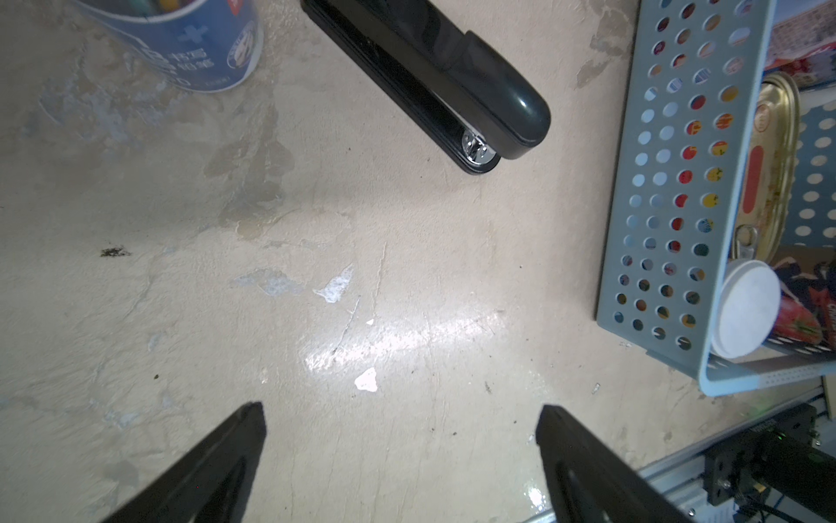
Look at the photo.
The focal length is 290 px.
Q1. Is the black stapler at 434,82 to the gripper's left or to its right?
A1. Right!

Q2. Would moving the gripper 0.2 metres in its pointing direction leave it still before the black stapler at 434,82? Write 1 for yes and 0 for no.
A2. 0

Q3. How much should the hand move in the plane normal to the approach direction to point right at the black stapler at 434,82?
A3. 0.016 metres right / 0.094 metres up

